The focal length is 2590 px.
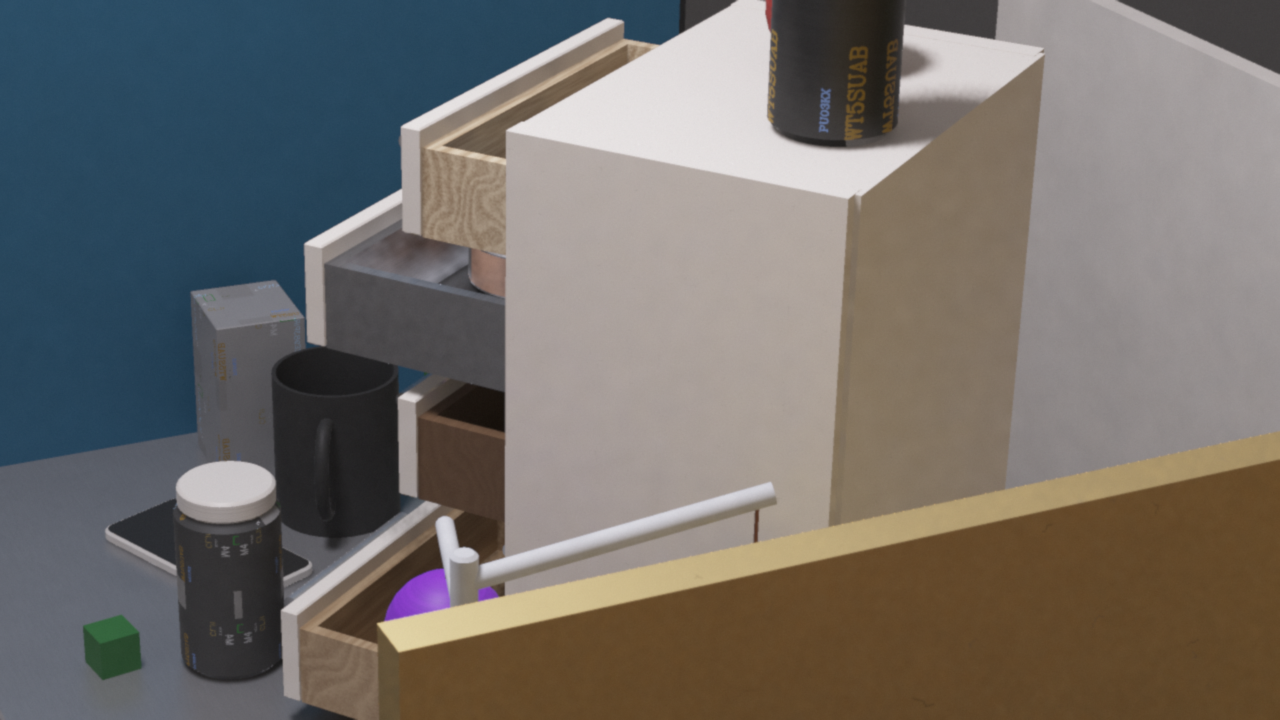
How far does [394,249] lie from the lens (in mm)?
1551

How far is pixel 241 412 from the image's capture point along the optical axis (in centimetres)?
191.8

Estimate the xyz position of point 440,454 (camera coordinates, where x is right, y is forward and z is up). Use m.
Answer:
(-0.116, 1.509, -0.055)

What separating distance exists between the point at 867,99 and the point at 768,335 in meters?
0.134

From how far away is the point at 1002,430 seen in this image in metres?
1.608

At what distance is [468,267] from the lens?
160.9 cm

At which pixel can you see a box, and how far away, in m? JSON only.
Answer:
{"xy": [240, 367], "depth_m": 1.904}

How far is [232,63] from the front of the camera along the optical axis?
1.917m

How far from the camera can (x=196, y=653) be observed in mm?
1681

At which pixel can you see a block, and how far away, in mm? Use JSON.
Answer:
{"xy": [112, 647], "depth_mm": 1679}

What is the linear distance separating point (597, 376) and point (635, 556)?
10.7 centimetres

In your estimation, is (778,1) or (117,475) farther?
(117,475)

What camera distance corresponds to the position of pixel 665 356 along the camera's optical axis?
1.377 meters

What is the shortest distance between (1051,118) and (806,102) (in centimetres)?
87.4

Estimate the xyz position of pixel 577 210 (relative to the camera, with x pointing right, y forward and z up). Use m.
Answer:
(-0.033, 1.370, 0.079)

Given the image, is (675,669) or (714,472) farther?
(714,472)

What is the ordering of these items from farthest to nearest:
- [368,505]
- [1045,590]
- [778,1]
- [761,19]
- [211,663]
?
[368,505] → [211,663] → [761,19] → [778,1] → [1045,590]

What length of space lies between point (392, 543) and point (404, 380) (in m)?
0.405

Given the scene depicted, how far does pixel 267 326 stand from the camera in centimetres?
189.9
